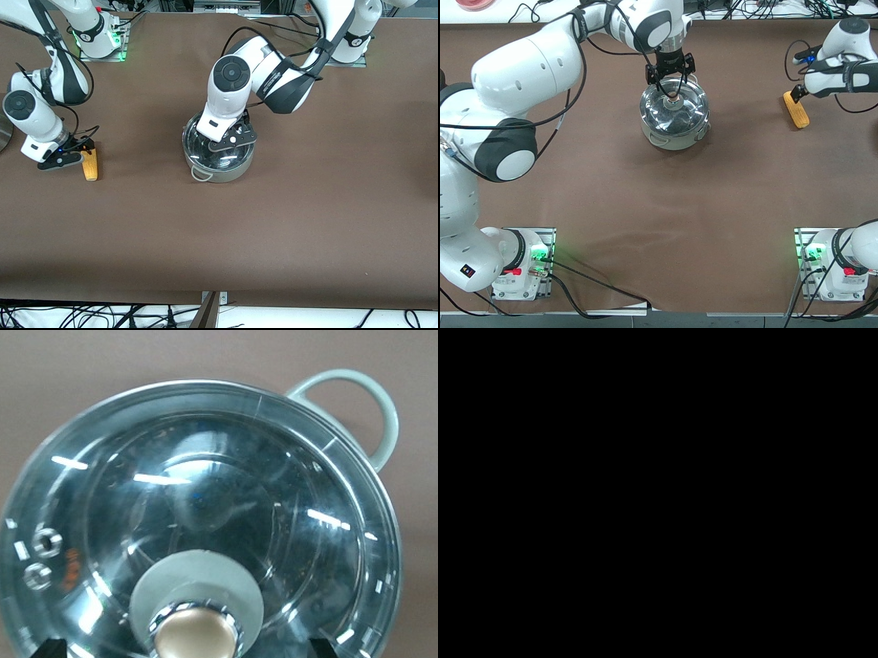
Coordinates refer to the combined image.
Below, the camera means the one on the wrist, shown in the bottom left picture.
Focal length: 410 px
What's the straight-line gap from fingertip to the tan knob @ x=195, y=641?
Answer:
0.014 m
